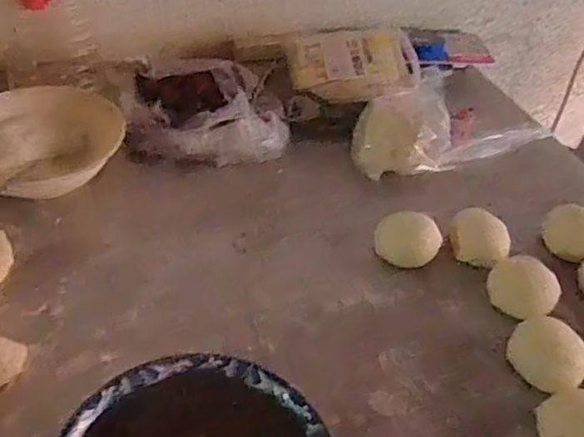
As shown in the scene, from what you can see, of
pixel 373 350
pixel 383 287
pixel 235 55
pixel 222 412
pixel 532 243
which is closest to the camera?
pixel 222 412

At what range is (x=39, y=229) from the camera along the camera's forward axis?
1.871 ft

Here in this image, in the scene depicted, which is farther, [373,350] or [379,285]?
[379,285]

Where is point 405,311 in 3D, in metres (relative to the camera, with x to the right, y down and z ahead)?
(0.102, 0.084, 0.537)

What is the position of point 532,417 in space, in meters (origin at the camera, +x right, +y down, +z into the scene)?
(0.184, 0.153, 0.457)

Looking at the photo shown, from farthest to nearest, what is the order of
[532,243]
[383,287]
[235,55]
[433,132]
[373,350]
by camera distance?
[235,55] > [433,132] > [532,243] > [383,287] > [373,350]

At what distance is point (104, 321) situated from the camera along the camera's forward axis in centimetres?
49.3

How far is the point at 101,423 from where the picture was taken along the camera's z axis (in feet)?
1.239

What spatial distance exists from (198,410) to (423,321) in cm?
22.8

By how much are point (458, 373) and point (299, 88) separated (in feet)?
1.353

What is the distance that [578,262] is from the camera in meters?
0.589

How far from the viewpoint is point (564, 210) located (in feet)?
1.996

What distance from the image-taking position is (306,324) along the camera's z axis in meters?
0.512

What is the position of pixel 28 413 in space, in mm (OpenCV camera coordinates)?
(-190, 141, 430)

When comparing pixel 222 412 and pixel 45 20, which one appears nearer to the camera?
pixel 222 412

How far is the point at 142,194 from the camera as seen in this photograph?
0.623 meters

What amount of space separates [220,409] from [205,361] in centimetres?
3.4

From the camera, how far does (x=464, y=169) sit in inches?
27.08

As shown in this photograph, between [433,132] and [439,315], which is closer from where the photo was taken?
[439,315]

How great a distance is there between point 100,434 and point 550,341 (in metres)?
0.359

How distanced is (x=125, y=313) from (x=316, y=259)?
7.31 inches

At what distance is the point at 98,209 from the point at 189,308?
166 millimetres

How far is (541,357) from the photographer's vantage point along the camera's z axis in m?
0.491
